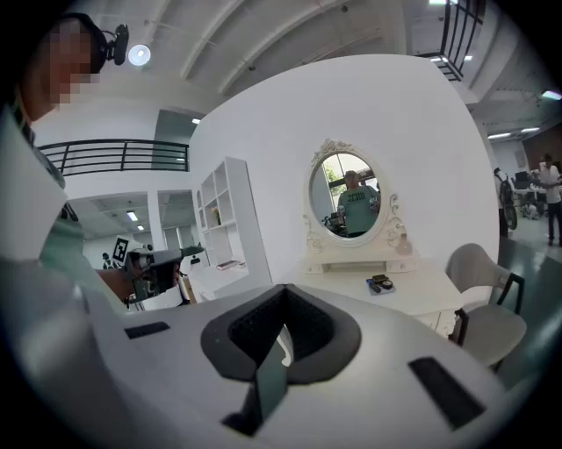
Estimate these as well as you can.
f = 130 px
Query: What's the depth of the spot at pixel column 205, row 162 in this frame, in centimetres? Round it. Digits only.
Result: 209
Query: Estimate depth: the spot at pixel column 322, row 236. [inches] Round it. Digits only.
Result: 36
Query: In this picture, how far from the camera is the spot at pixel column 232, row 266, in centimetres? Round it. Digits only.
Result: 148
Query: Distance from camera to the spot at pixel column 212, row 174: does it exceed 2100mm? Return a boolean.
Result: False
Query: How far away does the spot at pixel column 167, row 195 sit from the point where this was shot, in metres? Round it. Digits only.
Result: 2.63
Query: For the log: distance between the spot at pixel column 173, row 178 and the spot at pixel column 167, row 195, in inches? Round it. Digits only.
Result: 19
